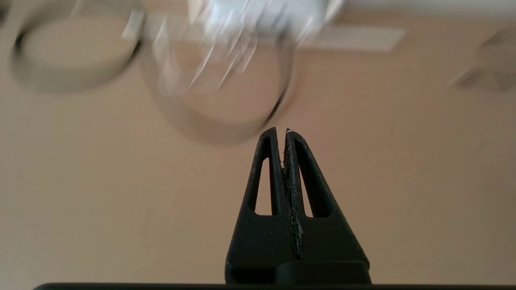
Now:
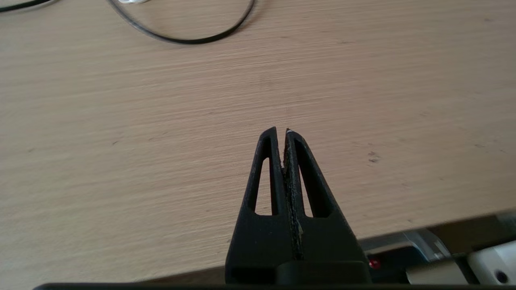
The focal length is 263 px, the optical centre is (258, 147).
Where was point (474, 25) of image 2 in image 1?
[461, 150]
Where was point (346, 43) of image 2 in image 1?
[347, 155]
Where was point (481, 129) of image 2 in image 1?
[451, 257]
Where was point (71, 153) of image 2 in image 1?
[103, 232]
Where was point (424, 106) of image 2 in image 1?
[406, 227]
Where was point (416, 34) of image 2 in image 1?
[409, 153]
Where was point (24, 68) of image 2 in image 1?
[74, 146]
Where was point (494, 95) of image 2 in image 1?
[468, 225]
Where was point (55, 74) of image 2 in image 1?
[97, 154]
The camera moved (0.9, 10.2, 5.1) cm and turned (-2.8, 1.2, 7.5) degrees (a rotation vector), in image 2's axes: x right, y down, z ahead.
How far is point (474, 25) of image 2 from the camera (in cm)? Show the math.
Same point in image 1: (461, 150)
Lens distortion: small
Corrected for the turn = (461, 150) rotated by (2.8, -1.2, -7.5) degrees = (451, 111)
Disparity in y = 111 - 25 = 86 px
Pixels from centre = 111 - 147 = -36 px
Depth = (focal length × move down - pixels from centre × move ahead) / disparity = (263 × 10.2 - (-36) × 5.1) / 86 = (2682.6 - (-183.6)) / 86 = 2866.2 / 86 = 33.3 cm
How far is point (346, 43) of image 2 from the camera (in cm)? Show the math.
Same point in image 1: (347, 155)
Lens distortion: small
Corrected for the turn = (347, 155) rotated by (2.8, -1.2, -7.5) degrees = (340, 131)
Disparity in y = 131 - 43 = 88 px
Pixels from centre = 131 - 147 = -16 px
Depth = (focal length × move down - pixels from centre × move ahead) / disparity = (263 × 10.2 - (-16) × 5.1) / 88 = (2682.6 - (-81.6)) / 88 = 2764.2 / 88 = 31.4 cm
